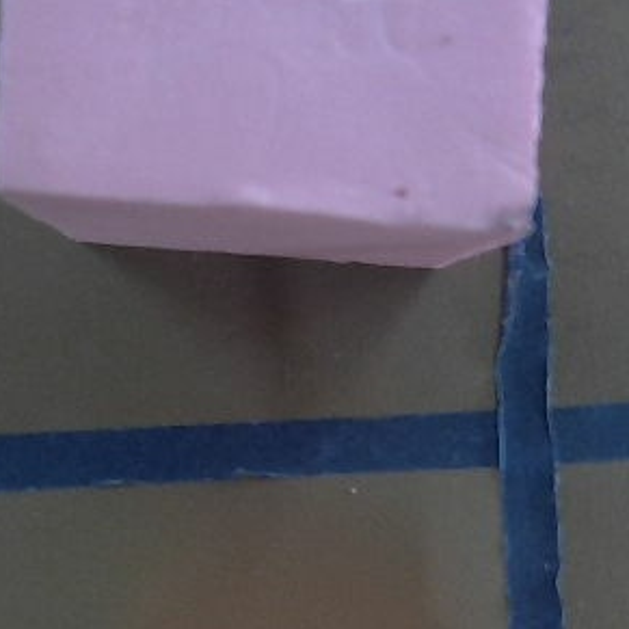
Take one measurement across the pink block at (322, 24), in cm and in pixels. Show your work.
Physical size ≈ 6.0 cm
Edge pixels: (0, 4), (546, 39)
Apparent size = √((546 - 0)² + (39 - 4)²) = 547 px
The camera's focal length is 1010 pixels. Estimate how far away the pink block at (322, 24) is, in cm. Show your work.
Distance = focal length · physical size / apparent size = 1010 · 6.0 / 547 = 11.1 cm
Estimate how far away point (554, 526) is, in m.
0.17
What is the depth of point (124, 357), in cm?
16.9
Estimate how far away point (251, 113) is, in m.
0.11
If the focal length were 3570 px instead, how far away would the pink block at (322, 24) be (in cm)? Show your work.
Distance = focal length · physical size / apparent size = 3570 · 6.0 / 547 = 39.2 cm
